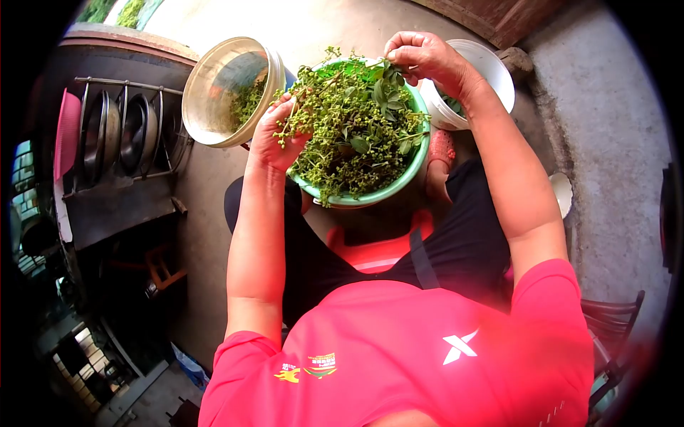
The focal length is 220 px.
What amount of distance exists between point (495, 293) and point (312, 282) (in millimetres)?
382

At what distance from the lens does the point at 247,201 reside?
0.961 feet

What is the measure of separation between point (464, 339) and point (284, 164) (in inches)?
12.77

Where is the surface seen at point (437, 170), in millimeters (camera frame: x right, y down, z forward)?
(290, -145, 624)

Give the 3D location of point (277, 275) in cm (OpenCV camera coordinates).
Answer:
(-10.1, 8.8, 31.1)

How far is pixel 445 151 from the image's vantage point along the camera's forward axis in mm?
643

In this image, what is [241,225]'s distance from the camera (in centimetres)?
29.6

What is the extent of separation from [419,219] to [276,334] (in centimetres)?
58.6

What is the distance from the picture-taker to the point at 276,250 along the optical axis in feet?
1.006

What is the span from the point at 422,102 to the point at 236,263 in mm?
466

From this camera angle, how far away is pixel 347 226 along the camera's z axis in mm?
831

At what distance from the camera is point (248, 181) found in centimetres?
29.2

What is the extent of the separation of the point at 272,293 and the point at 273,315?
0.033 m

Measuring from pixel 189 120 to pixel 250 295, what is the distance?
1.682ft

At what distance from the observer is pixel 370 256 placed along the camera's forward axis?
0.555 m

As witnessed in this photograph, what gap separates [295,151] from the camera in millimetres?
316

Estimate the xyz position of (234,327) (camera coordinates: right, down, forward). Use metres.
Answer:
(-0.148, 0.149, 0.242)

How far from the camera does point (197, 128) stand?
472mm
